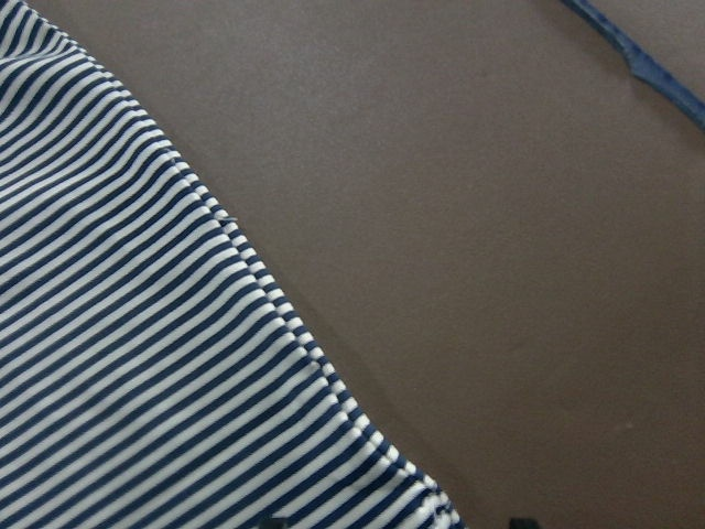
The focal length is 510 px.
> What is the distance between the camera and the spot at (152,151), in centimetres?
18.9 centimetres or so.
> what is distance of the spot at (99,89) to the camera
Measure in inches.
I'd say 7.8 inches.
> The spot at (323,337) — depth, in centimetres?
Maybe 17.5 centimetres.
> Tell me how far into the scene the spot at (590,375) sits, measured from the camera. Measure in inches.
6.3 inches, roughly.
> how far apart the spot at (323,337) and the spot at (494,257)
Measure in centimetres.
About 6.5 centimetres apart.
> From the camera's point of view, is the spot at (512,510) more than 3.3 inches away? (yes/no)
yes
